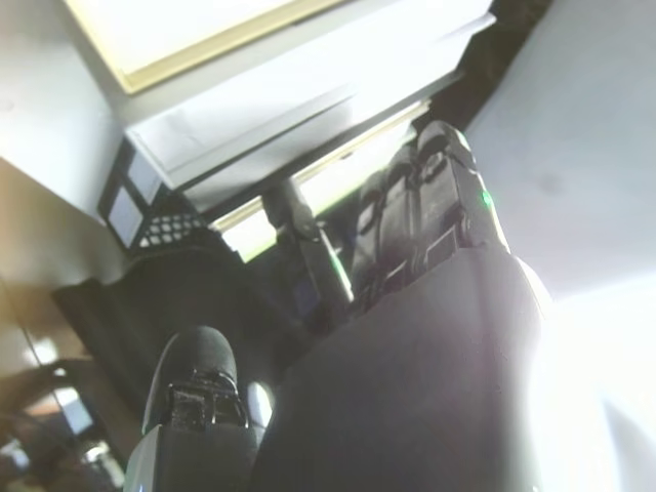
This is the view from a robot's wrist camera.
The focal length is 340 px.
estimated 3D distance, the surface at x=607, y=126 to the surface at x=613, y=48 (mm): 47
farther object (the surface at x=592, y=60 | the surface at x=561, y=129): surface at x=561, y=129
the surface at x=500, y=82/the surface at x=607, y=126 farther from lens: surface at x=500, y=82
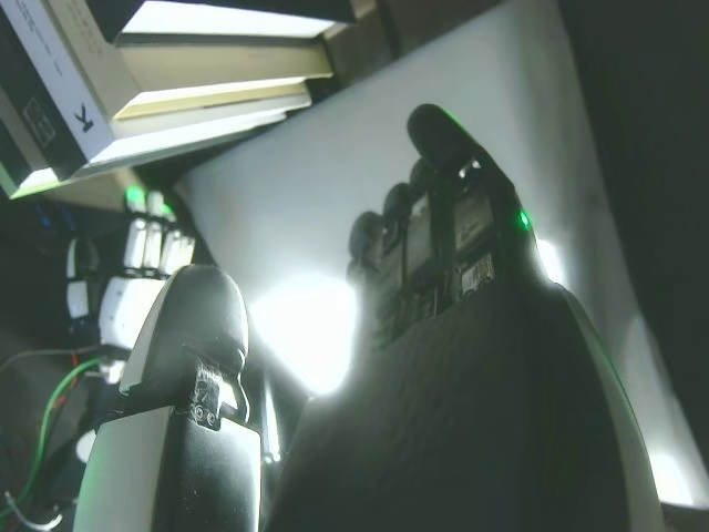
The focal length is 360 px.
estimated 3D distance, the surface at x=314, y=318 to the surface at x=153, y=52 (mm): 415
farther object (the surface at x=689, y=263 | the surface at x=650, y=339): surface at x=650, y=339
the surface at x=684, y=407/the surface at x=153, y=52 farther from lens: surface at x=684, y=407
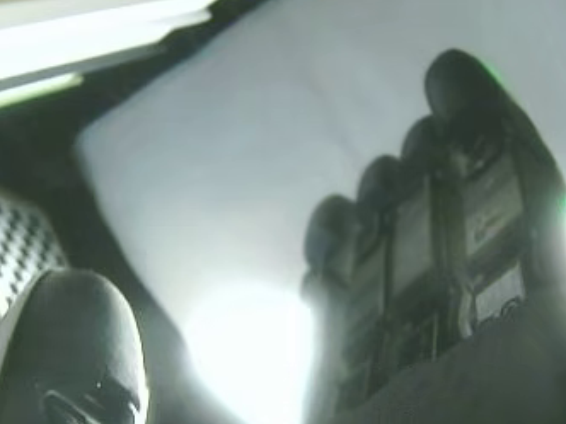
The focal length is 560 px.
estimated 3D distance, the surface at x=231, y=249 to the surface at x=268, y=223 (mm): 56
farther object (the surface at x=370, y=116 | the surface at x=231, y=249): surface at x=231, y=249
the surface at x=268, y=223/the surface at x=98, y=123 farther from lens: surface at x=98, y=123
